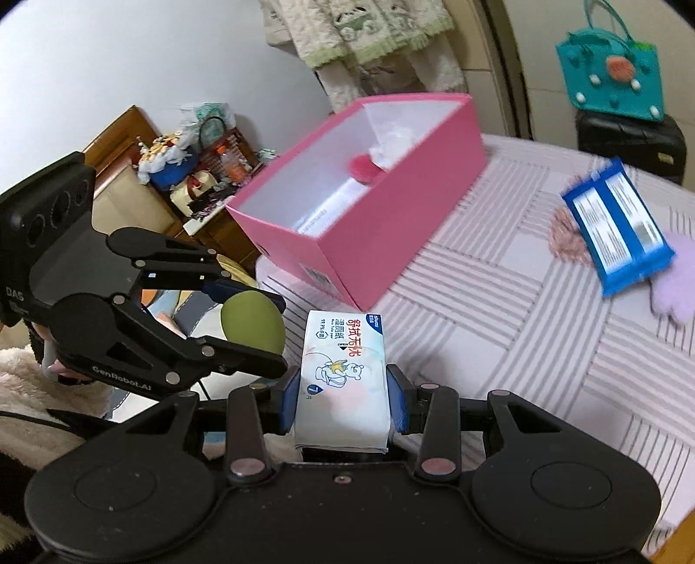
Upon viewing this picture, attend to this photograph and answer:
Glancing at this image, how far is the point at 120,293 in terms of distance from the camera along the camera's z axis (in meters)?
0.155

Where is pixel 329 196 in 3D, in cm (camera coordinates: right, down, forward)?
(-1.9, -16.3, 48.7)

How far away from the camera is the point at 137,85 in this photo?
36.29 inches

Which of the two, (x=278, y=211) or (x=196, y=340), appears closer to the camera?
(x=196, y=340)

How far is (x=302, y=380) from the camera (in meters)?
0.141

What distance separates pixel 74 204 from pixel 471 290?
1.092 ft

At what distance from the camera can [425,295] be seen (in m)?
0.313

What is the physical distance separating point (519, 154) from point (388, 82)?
46.02 inches

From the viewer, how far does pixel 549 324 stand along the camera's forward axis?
0.236 m

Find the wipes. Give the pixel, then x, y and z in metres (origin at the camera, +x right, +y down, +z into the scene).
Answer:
[343, 378], at (0.001, 0.034, 0.141)

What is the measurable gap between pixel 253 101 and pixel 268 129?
161 mm

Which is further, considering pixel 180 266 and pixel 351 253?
pixel 351 253

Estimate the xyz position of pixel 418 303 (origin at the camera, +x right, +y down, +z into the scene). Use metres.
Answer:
(0.075, 0.002, 0.311)

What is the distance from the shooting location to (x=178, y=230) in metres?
1.134

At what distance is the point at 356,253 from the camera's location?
0.941 feet

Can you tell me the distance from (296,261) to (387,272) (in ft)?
0.320

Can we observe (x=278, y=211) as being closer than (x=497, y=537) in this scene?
No

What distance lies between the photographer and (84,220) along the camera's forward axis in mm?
166
